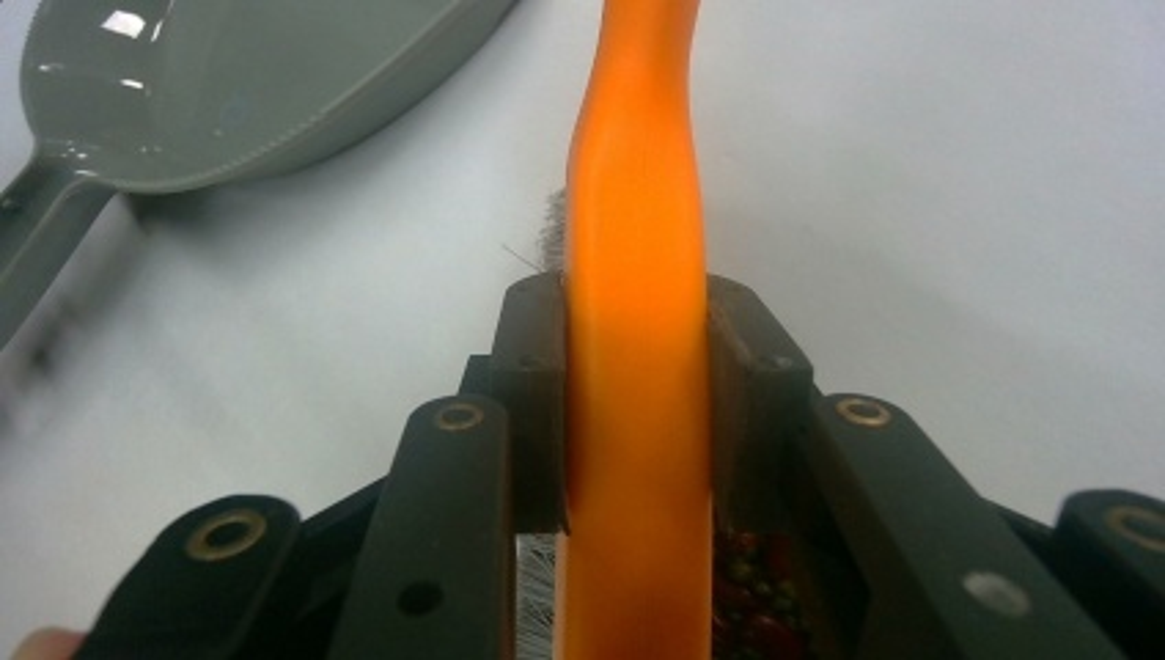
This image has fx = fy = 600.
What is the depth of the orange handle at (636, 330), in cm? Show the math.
Physical span: about 1.9 cm
Opposite edges: (570, 330), (704, 330)
Span in the image = 704 - 570 = 134 px
Depth = focal length * physical span / span in the image = 600 * 1.9 / 134 = 8.5 cm
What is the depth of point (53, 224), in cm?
18.6
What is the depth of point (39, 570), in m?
0.19
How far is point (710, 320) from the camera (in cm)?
8.8
